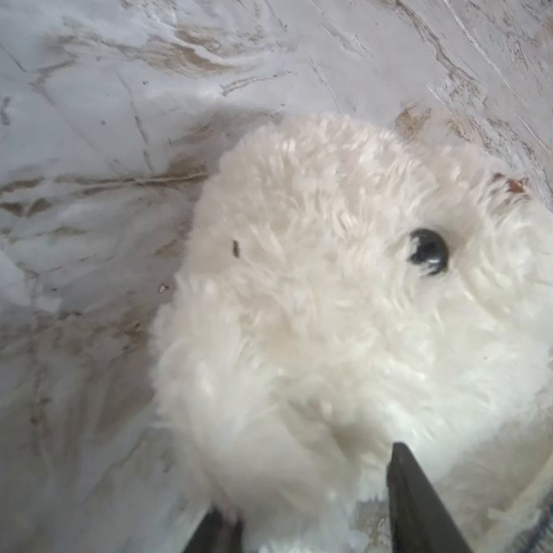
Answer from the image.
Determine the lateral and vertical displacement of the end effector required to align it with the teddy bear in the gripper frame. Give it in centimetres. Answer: right 1.0, up 3.3
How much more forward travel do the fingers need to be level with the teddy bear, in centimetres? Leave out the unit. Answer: 1.5
